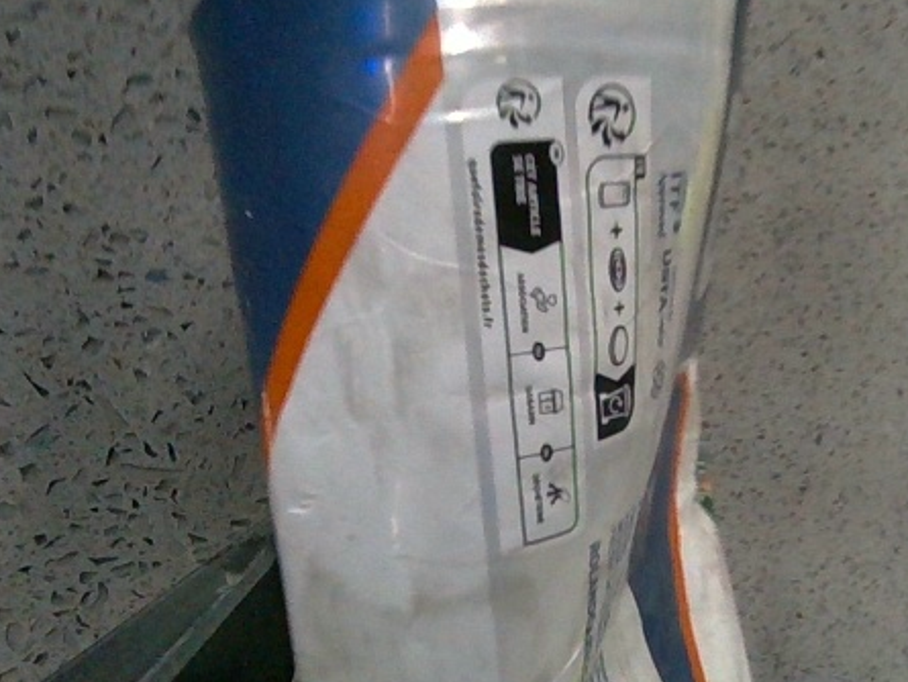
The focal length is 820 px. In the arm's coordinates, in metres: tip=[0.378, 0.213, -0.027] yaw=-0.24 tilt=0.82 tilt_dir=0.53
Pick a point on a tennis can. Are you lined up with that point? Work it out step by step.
Tennis can: pixel (468, 362)
Going straight down, the gripper lands at: (402, 470)
Error right in the image ~ -0.033 m, after correcting for the viewing angle (in raw pixels, the point is right of the landing spot)
Error up in the image ~ 0.021 m
Image right, in the arm's axes = (cos(yaw), sin(yaw)) = (cos(-0.24), sin(-0.24)) = (0.971, -0.238)
Image up, in the arm's axes = (-sin(yaw), cos(yaw)) = (0.238, 0.971)
Move = error right * image right + error up * image up = -0.033 * (0.971, -0.238) + 0.021 * (0.238, 0.971) = (-0.027, 0.028) m
Target = tip + move = (0.378, 0.213) + (-0.027, 0.028) = (0.351, 0.241) m
Distance to move = sqrt((-0.027)**2 + 0.028**2) = 0.039 m
Lined up (within 0.02 m)? 0.039 >= 0.02, so no
